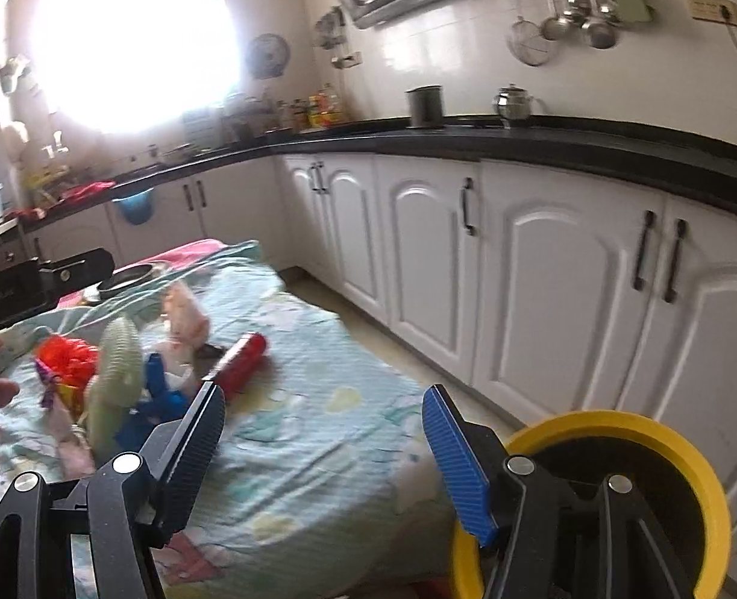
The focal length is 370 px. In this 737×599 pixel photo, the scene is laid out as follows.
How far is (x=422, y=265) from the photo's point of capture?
39.38 inches

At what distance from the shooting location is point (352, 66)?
1.782m

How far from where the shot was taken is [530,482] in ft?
0.239

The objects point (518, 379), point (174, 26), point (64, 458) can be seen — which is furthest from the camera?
point (174, 26)

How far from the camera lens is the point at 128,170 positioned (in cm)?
170.8

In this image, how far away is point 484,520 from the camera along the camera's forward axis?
0.070 m

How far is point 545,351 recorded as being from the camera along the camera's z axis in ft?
2.335

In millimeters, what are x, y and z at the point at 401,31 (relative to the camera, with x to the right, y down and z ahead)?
(193, -1226, 1371)

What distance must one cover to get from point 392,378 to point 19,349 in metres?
0.580

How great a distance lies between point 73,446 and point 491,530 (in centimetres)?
33.0

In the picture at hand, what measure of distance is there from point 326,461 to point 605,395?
0.598 meters

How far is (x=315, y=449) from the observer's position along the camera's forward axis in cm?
27.0

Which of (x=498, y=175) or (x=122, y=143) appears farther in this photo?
(x=122, y=143)

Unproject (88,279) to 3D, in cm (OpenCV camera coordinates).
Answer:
(-14.3, -1.0, 15.1)

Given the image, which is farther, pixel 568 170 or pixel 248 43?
pixel 248 43

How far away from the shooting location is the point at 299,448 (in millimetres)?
274

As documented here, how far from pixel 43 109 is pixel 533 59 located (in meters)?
2.394

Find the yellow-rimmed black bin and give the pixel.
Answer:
(666, 493)
